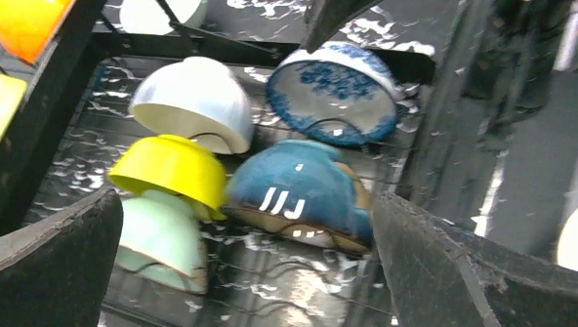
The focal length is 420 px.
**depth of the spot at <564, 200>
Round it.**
14 inches.

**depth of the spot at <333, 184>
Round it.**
12 inches.

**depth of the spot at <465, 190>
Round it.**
15 inches.

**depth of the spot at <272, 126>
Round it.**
18 inches.

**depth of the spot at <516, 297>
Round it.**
3 inches.

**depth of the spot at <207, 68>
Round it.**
14 inches.

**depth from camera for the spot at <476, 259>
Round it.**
4 inches.

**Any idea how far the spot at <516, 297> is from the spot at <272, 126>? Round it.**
15 inches.

